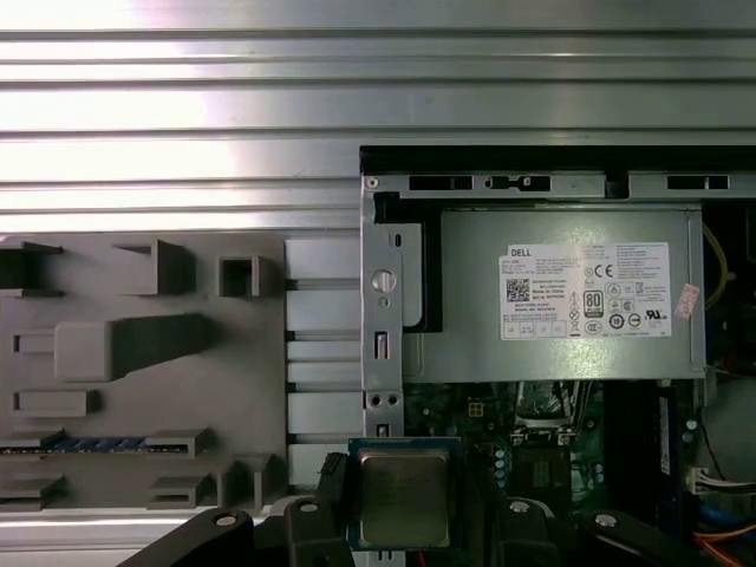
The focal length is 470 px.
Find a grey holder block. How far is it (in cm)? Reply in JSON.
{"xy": [163, 271], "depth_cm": 32.8}
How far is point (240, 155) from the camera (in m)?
0.368
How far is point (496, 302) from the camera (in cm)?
20.8
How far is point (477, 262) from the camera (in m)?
0.208
